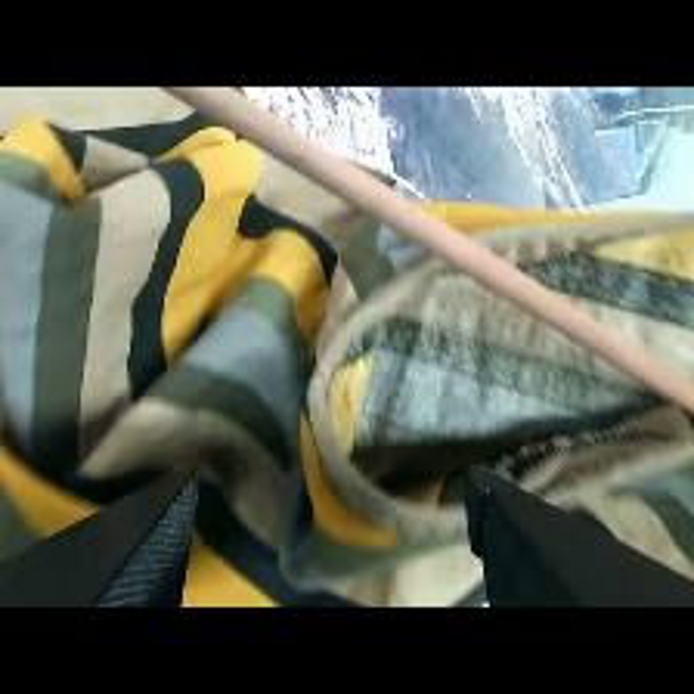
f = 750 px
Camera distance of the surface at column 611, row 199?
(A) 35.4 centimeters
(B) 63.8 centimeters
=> B
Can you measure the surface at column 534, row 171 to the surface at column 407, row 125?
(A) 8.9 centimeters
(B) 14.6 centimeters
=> B
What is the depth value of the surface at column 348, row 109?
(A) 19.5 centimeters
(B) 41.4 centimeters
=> B
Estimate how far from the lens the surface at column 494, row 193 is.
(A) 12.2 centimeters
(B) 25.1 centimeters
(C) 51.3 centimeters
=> C
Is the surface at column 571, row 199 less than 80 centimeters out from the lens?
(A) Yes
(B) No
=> A
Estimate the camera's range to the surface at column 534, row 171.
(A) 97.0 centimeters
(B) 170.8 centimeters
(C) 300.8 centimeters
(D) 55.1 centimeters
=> D
